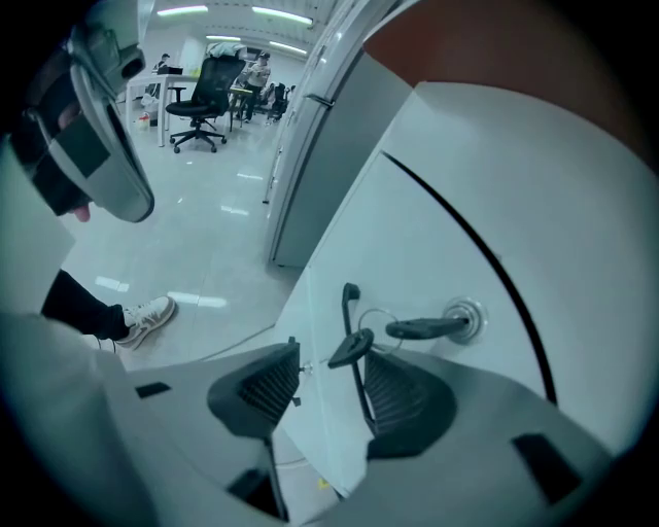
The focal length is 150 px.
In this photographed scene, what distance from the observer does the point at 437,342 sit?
62 millimetres

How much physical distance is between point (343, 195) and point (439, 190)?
1.528 ft

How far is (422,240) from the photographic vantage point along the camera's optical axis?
0.081 m

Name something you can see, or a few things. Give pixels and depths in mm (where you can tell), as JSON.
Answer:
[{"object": "handle", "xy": [346, 308], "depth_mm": 122}, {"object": "key", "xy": [427, 327]}]

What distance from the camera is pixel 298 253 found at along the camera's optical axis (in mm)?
704

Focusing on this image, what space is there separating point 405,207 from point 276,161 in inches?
40.02

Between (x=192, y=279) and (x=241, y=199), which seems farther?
(x=241, y=199)

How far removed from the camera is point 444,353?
2.24 inches

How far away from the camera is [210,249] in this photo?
65.2 centimetres

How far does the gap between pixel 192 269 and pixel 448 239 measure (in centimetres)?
83.0

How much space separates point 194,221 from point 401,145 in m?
1.014

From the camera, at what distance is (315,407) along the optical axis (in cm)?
15.1

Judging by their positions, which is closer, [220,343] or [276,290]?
[220,343]

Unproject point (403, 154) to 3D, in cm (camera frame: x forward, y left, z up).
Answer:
(9.8, -5.7, 8.6)

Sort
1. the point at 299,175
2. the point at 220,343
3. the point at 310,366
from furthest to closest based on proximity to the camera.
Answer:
1. the point at 220,343
2. the point at 299,175
3. the point at 310,366

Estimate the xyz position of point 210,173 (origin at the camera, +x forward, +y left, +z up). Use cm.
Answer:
(98.5, 97.9, 76.9)

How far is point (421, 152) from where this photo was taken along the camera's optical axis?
83 mm

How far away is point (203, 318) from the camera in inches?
18.91
